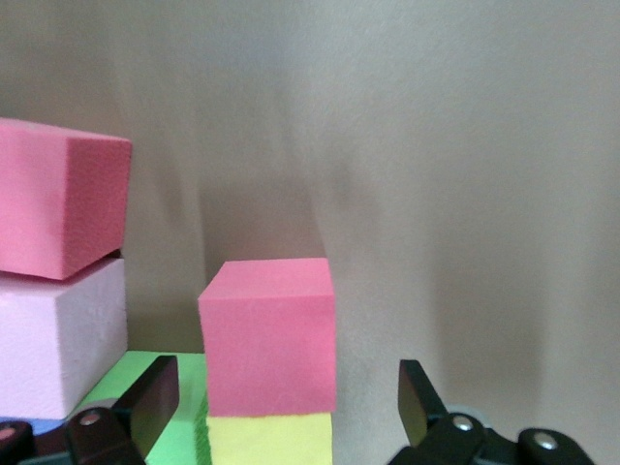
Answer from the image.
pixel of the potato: not visible
